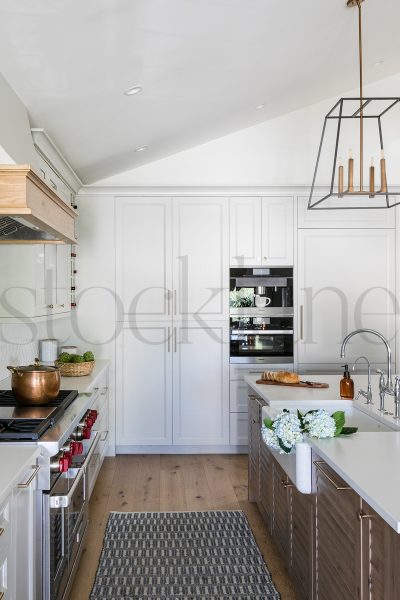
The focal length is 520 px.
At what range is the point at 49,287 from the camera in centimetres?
354

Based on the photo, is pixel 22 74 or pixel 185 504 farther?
pixel 185 504

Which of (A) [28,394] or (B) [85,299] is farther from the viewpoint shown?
(B) [85,299]

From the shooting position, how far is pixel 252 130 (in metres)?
4.75

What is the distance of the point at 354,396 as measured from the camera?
2.90 m

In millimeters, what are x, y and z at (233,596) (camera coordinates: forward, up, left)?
(2480, -1408, -159)

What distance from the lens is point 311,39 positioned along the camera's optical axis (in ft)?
9.89

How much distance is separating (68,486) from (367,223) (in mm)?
3580

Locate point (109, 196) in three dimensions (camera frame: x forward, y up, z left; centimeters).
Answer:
(468, 93, 81)

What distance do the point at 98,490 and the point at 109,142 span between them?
99.2 inches

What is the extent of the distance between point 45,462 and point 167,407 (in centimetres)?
271

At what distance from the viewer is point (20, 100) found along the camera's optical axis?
2.54 m

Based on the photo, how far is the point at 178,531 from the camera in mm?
3170

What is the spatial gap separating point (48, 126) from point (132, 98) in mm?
511

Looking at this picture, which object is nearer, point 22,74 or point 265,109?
point 22,74

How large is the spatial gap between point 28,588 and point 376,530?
1.18 m

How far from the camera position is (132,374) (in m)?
4.68

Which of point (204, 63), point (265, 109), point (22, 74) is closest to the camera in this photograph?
point (22, 74)

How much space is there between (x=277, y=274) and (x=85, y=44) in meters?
2.97

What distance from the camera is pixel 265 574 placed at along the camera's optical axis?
8.75 ft

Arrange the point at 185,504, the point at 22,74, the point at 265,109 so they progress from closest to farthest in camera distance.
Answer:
the point at 22,74, the point at 185,504, the point at 265,109

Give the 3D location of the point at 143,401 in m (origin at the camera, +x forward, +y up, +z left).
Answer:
(4.69, -0.91, 0.51)

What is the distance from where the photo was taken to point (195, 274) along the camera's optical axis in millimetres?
4719
